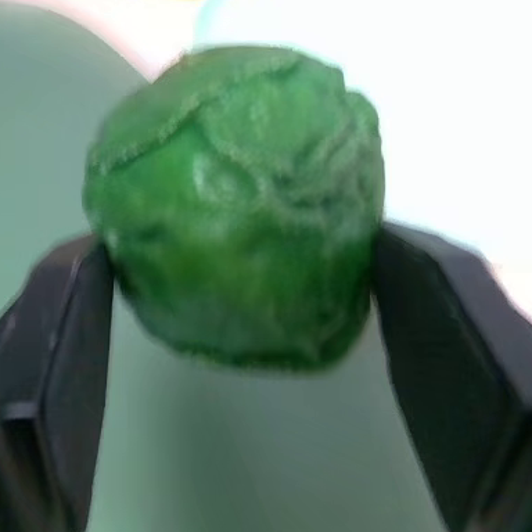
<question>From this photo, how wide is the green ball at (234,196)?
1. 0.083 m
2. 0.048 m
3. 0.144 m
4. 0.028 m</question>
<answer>2.</answer>
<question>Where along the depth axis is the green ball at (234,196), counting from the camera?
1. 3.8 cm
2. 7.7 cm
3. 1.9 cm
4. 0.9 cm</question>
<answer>2.</answer>
